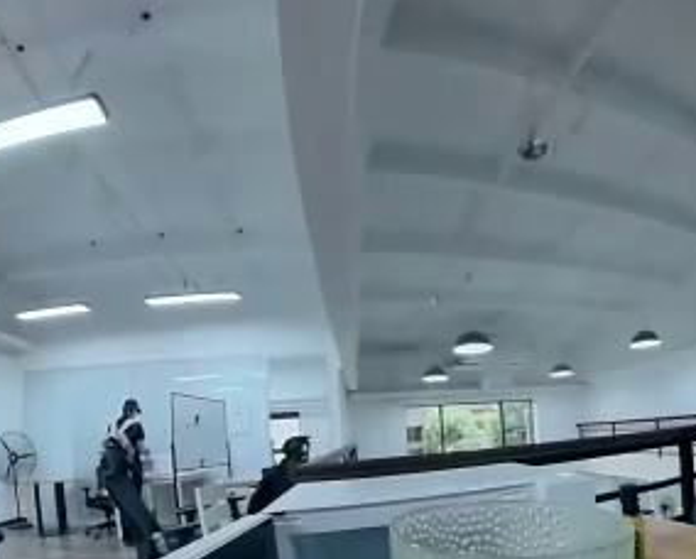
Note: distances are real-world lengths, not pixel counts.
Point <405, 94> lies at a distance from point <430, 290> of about 3.42 meters.
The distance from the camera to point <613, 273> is 5.05 meters.
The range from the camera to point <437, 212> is 4.64 meters.
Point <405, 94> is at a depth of 3.25 meters.
